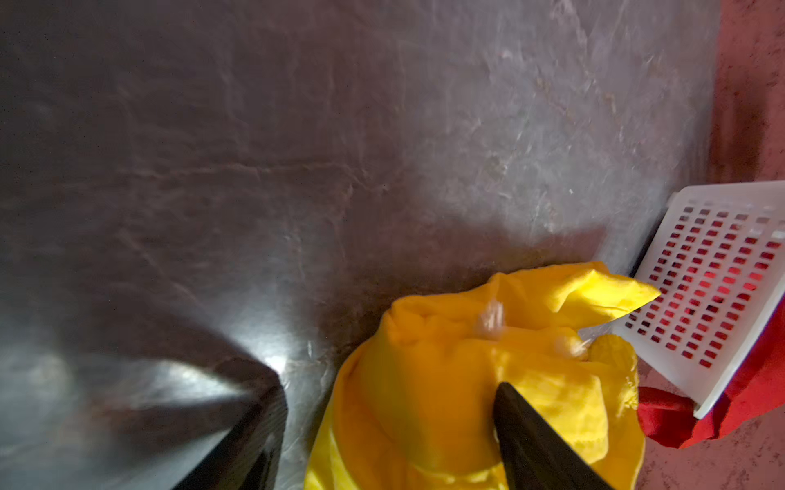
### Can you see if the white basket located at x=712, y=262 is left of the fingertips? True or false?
false

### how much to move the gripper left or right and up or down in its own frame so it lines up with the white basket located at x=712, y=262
0.353m to the right and 0.063m down

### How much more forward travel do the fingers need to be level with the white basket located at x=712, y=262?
approx. 0.192m

